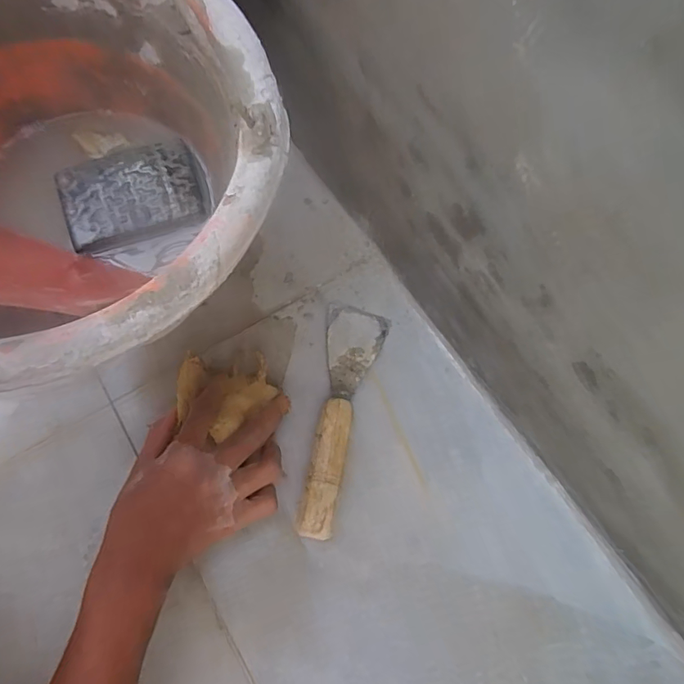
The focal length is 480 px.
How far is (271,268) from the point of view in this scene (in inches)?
20.68

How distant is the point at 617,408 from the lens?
0.329 meters

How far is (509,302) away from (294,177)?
311 mm

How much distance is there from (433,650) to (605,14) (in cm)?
44.7

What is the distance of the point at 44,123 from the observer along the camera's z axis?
336 mm

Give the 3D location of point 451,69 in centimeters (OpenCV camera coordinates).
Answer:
(6.7, -16.8, 29.4)

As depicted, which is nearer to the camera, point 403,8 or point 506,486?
point 403,8

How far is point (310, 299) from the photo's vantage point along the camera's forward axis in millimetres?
514

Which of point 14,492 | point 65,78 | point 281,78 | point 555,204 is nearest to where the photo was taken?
point 555,204

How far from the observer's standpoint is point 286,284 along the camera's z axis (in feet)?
1.704

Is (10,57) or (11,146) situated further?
(11,146)

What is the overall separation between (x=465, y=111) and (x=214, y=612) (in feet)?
1.427

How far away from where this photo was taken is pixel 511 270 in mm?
352

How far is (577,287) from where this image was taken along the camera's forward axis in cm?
30.4

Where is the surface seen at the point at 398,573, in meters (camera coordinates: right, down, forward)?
(0.050, 0.206, 0.424)

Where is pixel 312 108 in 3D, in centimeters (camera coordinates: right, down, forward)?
(-3.0, -23.8, 48.7)

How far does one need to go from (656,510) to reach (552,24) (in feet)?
1.061

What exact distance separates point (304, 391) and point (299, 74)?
12.40 inches

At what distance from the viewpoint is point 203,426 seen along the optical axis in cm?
39.5

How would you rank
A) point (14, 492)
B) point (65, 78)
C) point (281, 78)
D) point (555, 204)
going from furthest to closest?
1. point (281, 78)
2. point (14, 492)
3. point (65, 78)
4. point (555, 204)

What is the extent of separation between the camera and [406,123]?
36.4 cm

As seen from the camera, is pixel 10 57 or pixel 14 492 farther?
pixel 14 492

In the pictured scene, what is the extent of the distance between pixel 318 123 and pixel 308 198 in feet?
0.291
